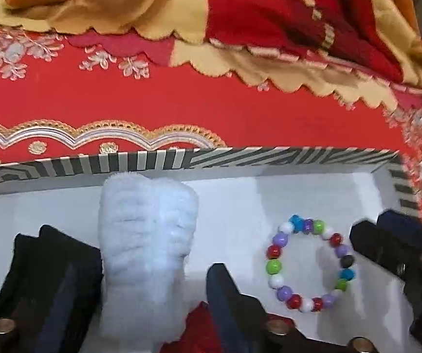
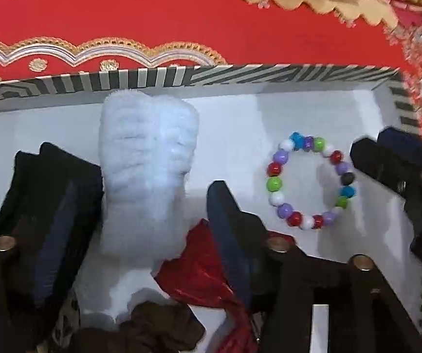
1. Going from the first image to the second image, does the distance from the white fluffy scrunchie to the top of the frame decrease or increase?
Decrease
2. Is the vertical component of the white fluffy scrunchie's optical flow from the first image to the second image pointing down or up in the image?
Up
